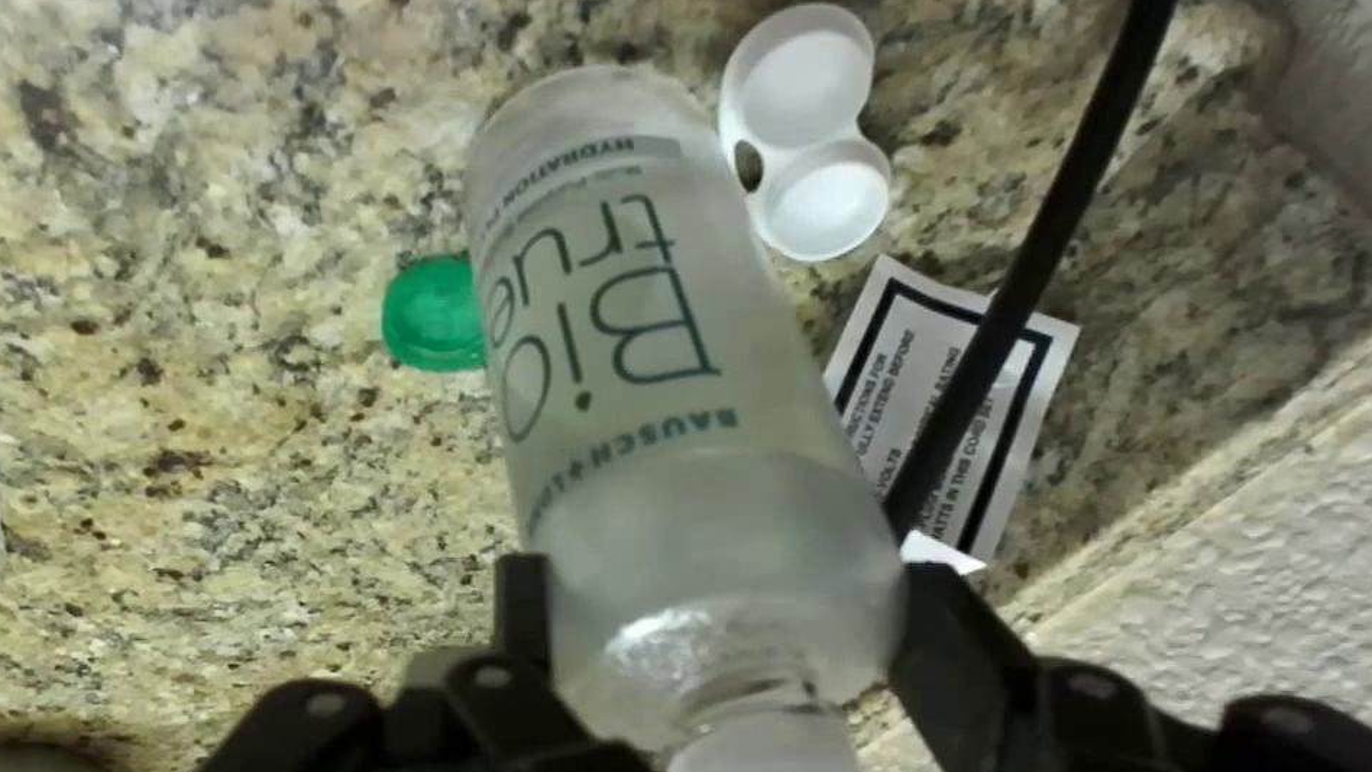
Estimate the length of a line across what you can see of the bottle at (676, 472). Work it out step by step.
Actual span ≈ 5.4 cm
Endpoints: (514, 512), (843, 432)
Span in the image = √((843 - 514)² + (512 - 432)²) = 339 px
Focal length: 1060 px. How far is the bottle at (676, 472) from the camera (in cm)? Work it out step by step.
Depth = focal length × actual span / span in the image = 1060 × 5.4 / 339 = 16.9 cm
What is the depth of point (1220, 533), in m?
0.238
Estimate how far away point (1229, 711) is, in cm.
12.2
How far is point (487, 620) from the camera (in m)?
0.402
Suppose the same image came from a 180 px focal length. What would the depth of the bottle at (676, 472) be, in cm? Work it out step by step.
Depth = focal length × actual span / span in the image = 180 × 5.4 / 339 = 2.9 cm
